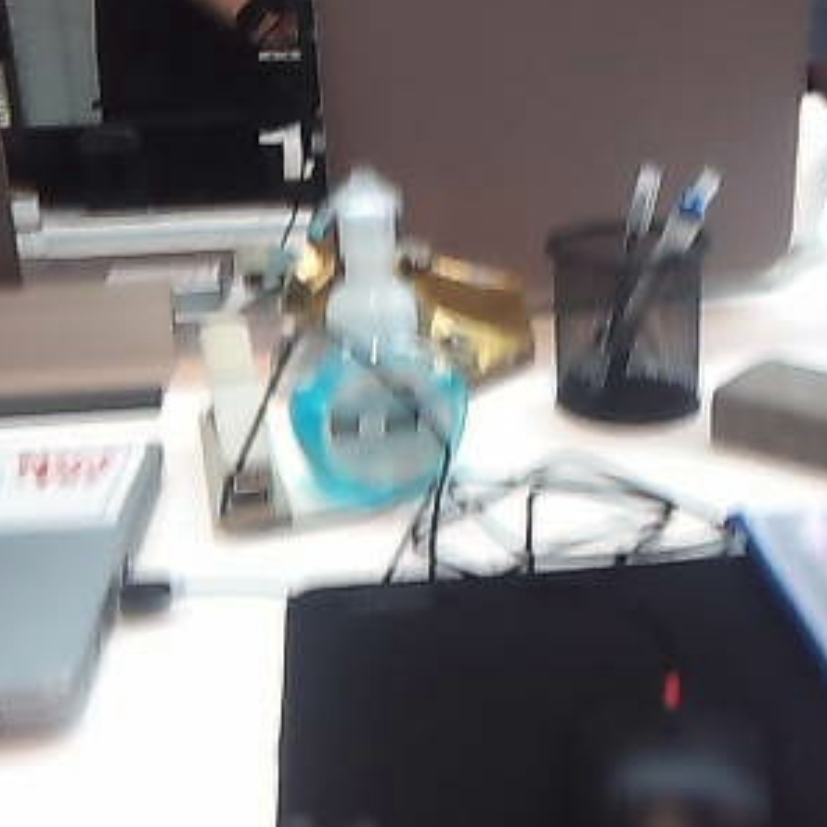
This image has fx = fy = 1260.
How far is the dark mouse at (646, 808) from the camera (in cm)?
36.6
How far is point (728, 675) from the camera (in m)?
0.47
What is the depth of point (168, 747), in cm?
44.8
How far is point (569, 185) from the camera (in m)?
0.86
